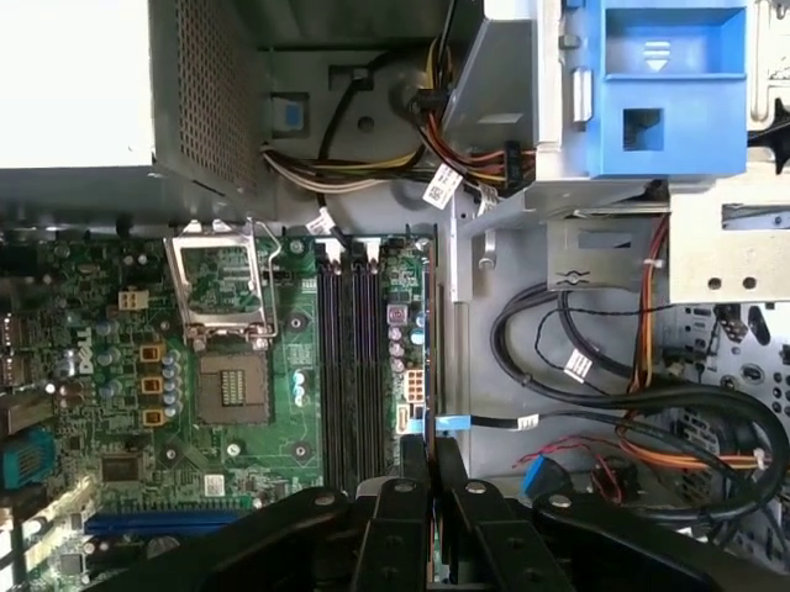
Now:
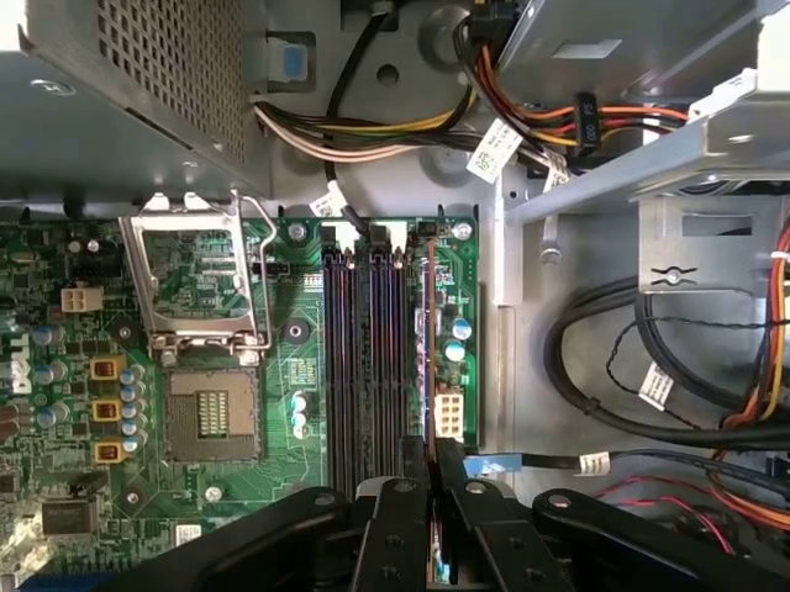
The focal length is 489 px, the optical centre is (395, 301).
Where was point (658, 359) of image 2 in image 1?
[573, 341]
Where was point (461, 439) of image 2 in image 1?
[423, 404]
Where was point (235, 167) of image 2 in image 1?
[250, 201]
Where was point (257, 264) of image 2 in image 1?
[266, 272]
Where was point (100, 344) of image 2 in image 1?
[146, 335]
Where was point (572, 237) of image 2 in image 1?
[511, 247]
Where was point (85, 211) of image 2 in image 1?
[132, 231]
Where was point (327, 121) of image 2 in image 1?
[319, 162]
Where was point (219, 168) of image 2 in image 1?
[240, 204]
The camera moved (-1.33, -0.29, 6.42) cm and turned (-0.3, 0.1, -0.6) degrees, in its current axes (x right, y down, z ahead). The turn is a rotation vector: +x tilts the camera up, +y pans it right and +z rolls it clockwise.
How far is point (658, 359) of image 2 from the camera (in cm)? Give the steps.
In image 1: (573, 341)
Lens distortion: small
With the camera's turn undone = (573, 341) rotated by (0.3, -0.1, 0.6) degrees = (572, 340)
Parallax in x = 572 − 658 = -86 px
Pixels from centre = 572 − 395 = 177 px
Depth = (focal length × move right − pixels from centre × move ahead) / parallax = (489 × (-1.33) − 177 × 6.42) / (-86) = (-650.37 − 1136.34) / (-86) = -1786.71 / (-86) = 20.8 cm
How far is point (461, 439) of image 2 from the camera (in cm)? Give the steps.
In image 1: (423, 404)
Lens distortion: small
With the camera's turn undone = (423, 404) rotated by (0.3, -0.1, 0.6) degrees = (421, 402)
Parallax in x = 421 − 461 = -40 px
Pixels from centre = 421 − 395 = 26 px
Depth = (focal length × move right − pixels from centre × move ahead) / parallax = (489 × (-1.33) − 26 × 6.42) / (-40) = (-650.37 − 166.92) / (-40) = -817.29 / (-40) = 20.4 cm
